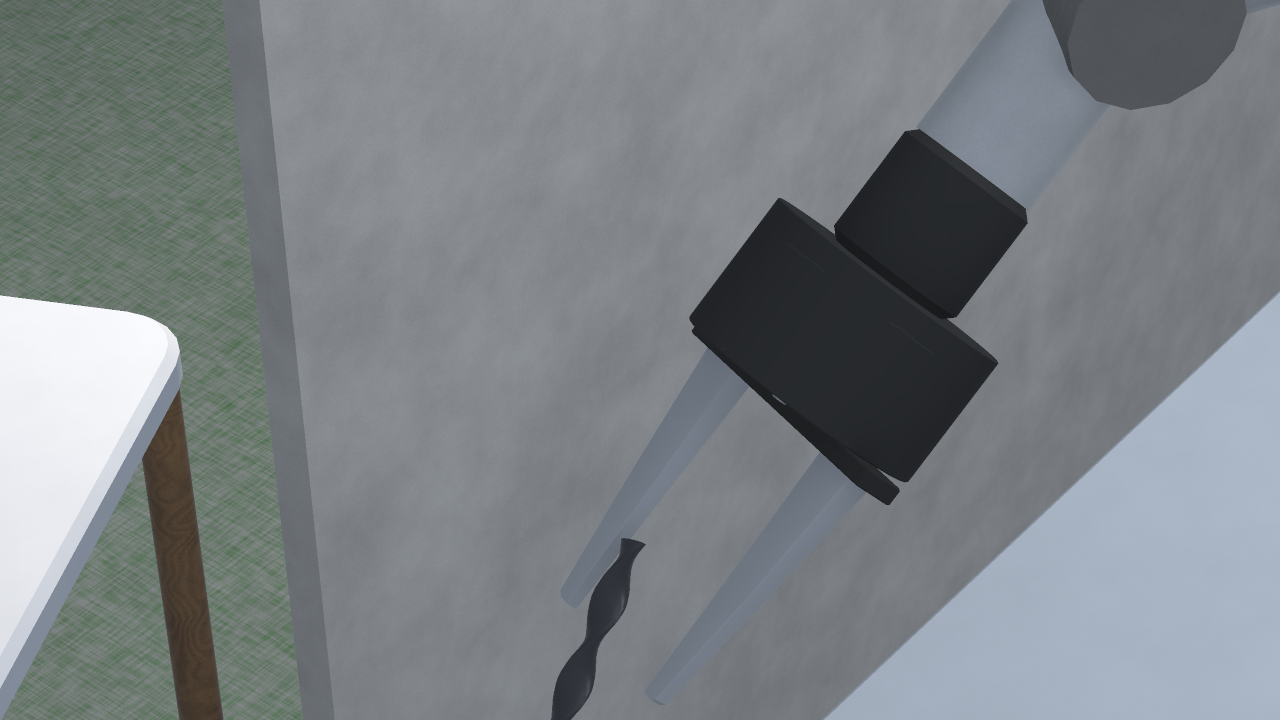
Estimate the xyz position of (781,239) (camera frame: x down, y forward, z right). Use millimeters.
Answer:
(-35, 988, 41)

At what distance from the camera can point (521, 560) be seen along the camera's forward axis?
156.1 cm

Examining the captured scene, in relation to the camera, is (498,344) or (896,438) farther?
(498,344)

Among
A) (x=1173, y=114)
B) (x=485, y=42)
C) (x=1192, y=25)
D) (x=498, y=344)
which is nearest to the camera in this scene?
(x=1192, y=25)

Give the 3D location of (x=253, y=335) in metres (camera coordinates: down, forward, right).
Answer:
(-0.020, 2.772, -0.312)

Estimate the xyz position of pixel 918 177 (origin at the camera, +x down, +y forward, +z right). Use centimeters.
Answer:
(-5.3, 98.9, 8.0)

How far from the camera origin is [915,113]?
5.572 feet

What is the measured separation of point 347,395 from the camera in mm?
1402

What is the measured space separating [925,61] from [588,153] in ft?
0.889

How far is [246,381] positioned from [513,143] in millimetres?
1327

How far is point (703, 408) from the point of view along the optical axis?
40.84 inches

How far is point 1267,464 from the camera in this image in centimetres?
142.9

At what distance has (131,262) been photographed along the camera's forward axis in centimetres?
285.4

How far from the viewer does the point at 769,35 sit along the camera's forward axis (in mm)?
1559

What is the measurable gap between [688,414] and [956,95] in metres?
0.130

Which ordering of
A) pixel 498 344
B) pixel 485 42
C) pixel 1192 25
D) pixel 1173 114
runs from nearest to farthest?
pixel 1192 25 → pixel 485 42 → pixel 498 344 → pixel 1173 114

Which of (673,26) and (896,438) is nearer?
(896,438)

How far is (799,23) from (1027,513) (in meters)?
0.505

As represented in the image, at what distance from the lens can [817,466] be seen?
988 millimetres

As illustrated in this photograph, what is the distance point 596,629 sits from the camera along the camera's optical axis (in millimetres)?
1028

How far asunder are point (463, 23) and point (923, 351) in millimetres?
441

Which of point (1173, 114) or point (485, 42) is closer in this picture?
point (485, 42)

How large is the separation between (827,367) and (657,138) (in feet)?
1.819
